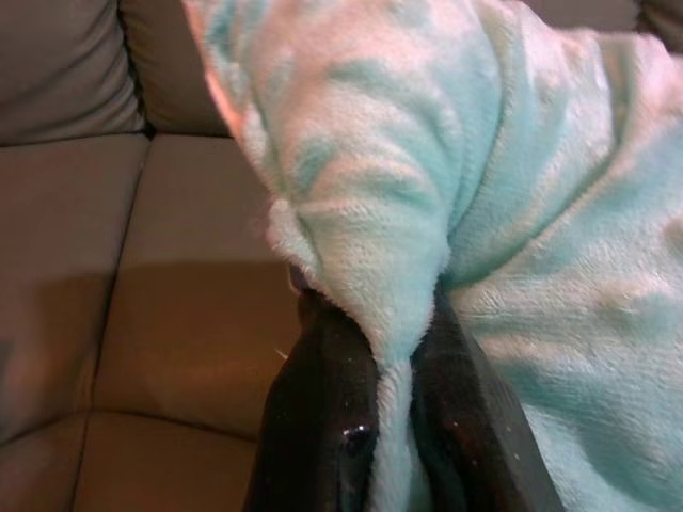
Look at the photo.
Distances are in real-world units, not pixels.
[INFO] est. distance pixel (x=317, y=405) to pixel (x=564, y=178): 7.9 centimetres
[INFO] est. distance pixel (x=338, y=192) to pixel (x=539, y=382): 5.4 centimetres
[INFO] est. distance pixel (x=12, y=269) to pixel (x=377, y=24): 40.8 centimetres
[INFO] camera-to-pixel (x=12, y=269) distance: 36.8 centimetres
[INFO] measured depth of pixel (x=564, y=178): 10.0 centimetres
[INFO] farther one between pixel (x=377, y=24) and pixel (x=317, y=405): pixel (x=377, y=24)
[INFO] sensor-to-pixel (x=338, y=192) distance: 7.2 centimetres
